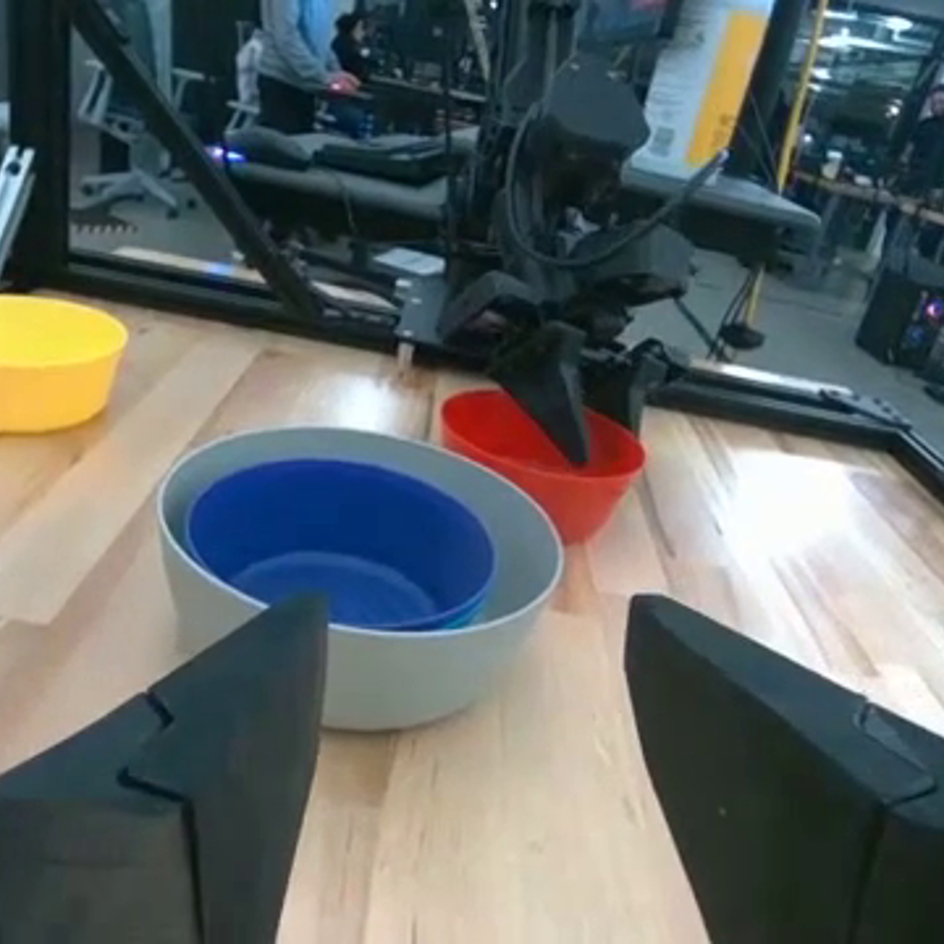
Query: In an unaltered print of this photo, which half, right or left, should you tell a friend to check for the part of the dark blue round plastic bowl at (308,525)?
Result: left
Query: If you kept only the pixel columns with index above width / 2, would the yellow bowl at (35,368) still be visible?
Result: no
